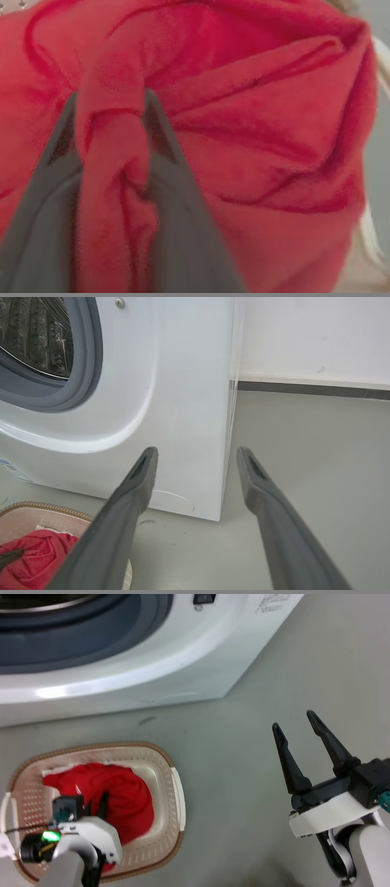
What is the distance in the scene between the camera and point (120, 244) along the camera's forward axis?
7.4 cm

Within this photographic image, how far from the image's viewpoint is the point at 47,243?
68 mm

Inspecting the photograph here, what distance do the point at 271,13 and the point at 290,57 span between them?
1.3 centimetres

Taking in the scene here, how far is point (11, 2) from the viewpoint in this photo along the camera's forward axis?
207mm

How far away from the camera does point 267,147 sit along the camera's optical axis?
4.10 inches

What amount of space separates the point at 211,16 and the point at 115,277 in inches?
2.71

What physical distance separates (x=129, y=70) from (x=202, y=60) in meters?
0.024

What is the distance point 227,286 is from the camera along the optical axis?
0.066 metres

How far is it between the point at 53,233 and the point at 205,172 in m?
0.039

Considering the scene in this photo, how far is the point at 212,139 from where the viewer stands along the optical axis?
0.333ft

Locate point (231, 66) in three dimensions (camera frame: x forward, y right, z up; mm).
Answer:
(104, 9, 19)

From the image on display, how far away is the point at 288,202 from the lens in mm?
104

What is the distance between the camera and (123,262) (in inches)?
2.91

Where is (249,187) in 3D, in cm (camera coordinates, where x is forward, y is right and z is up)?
(10.1, 1.2, -0.9)

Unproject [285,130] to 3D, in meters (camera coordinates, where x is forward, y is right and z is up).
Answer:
(0.103, 0.021, 0.004)

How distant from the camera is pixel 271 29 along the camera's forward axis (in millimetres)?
113
